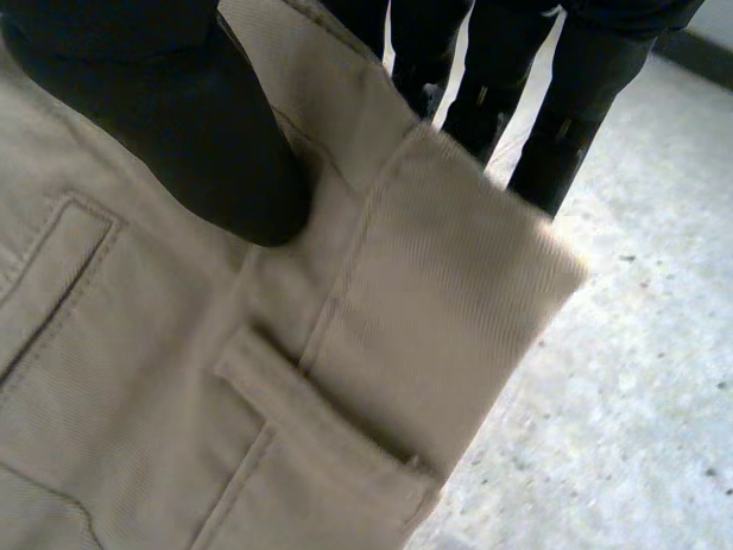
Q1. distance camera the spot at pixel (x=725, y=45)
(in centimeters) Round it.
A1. 107

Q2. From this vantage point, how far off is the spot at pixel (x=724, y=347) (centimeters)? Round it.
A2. 65

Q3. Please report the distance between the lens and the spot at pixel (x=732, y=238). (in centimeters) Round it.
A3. 78

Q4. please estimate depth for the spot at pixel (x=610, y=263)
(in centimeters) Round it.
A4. 71

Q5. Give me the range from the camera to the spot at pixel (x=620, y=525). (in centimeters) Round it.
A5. 49

